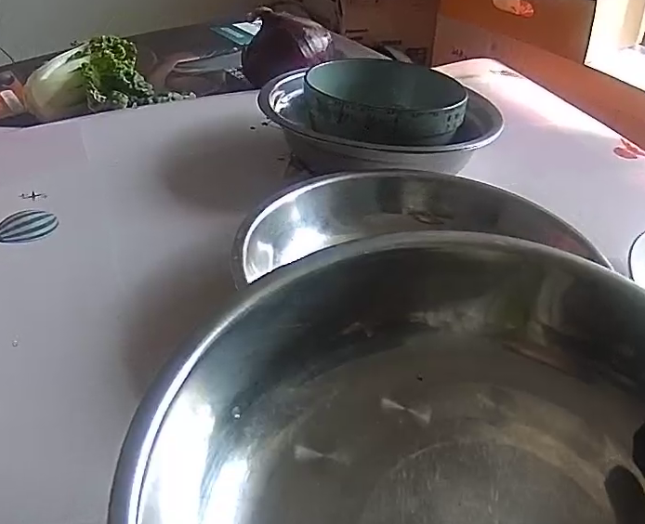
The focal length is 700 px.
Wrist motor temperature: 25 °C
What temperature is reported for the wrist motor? 25 °C
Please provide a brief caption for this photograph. Several bowls stand on a pale table, with vegetables in the background.
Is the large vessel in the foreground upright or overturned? The large vessel in the foreground is upright, with its open side facing up.
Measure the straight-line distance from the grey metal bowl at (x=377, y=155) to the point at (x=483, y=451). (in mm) 260
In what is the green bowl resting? Another, wider bowl
